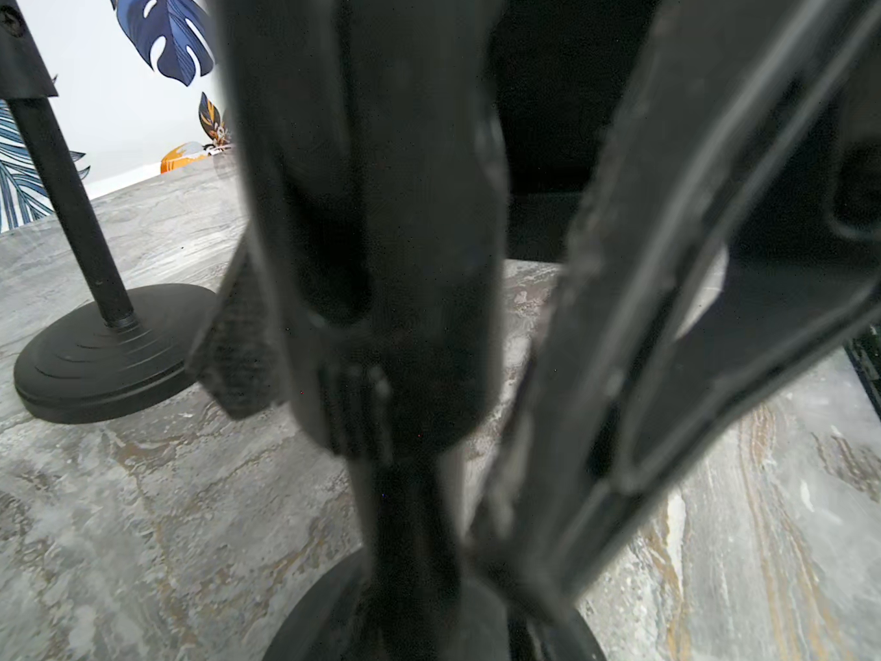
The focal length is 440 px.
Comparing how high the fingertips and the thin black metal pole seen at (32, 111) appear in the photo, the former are lower.
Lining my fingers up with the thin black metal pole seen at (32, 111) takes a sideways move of 19.3 cm to the left.
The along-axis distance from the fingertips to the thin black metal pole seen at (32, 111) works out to 16.5 cm.
